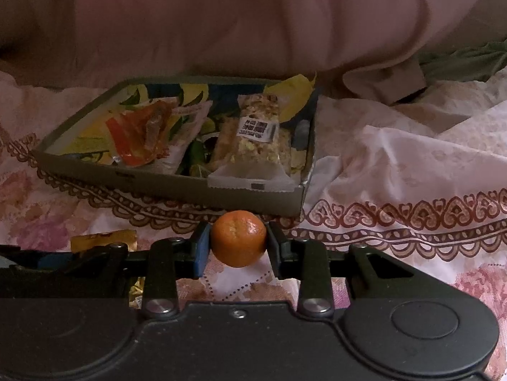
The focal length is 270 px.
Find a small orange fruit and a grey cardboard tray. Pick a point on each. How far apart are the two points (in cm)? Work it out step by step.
Small orange fruit: at (238, 234), depth ≈ 12.3 cm
Grey cardboard tray: at (194, 191), depth ≈ 22.3 cm
Difference across the image ≈ 3.8 cm
Depth difference = 22.3 − 12.3 = 10.0 cm
Straight-line distance = √(difference across the image² + depth difference²) = √(3.8² + 10.0²) = 10.7 cm
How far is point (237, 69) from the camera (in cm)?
47.2
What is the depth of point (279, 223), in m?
0.21
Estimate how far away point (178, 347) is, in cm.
4.2
